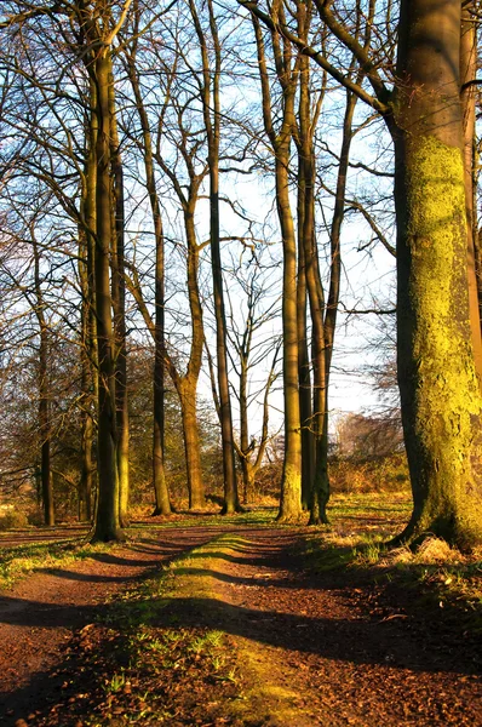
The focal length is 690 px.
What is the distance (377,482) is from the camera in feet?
115

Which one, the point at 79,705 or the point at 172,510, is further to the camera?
the point at 172,510

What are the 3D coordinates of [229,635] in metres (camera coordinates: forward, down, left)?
(5.29, 2.10, 0.09)

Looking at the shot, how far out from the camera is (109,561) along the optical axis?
11.6 m

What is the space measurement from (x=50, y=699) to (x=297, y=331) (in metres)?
16.3

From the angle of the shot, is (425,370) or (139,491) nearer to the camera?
(425,370)

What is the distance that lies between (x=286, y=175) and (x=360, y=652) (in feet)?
50.4

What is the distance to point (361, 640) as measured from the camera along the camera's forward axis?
205 inches

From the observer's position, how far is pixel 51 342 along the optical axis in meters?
15.0

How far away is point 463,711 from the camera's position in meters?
3.63

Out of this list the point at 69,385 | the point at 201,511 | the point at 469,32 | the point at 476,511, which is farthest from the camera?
the point at 201,511

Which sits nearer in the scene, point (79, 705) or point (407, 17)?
point (79, 705)

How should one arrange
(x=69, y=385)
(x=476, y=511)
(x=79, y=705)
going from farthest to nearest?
1. (x=69, y=385)
2. (x=476, y=511)
3. (x=79, y=705)

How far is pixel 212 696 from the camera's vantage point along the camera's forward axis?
3.94 metres

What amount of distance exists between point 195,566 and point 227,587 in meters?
1.43

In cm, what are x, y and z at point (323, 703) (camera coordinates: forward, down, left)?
(387, 192, -47)

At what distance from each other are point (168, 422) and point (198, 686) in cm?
3444

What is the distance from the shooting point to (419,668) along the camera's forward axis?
14.5 feet

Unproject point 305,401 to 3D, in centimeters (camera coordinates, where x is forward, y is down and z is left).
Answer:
(2259, 126, -213)

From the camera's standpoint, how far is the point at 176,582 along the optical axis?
25.8 feet

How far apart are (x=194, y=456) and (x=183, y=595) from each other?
69.7 ft

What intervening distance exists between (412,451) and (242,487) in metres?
31.0

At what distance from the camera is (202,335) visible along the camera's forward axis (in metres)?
29.1
